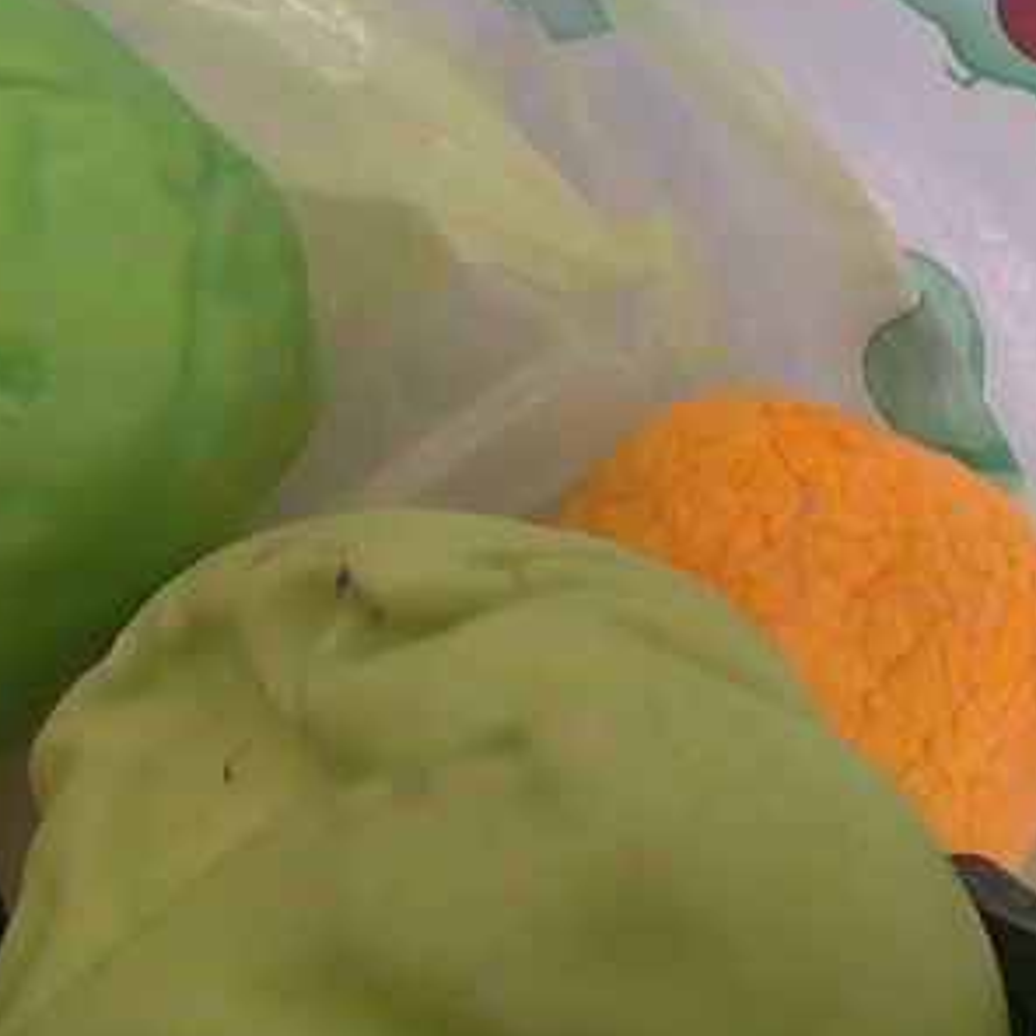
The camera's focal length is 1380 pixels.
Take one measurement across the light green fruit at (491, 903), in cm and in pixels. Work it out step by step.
True size ≈ 5.6 cm
Opposite edges: (19, 903), (967, 903)
Apparent size = 967 − 19 = 948 px
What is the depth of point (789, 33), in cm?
23.6
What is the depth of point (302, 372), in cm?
13.5
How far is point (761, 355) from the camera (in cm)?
21.5
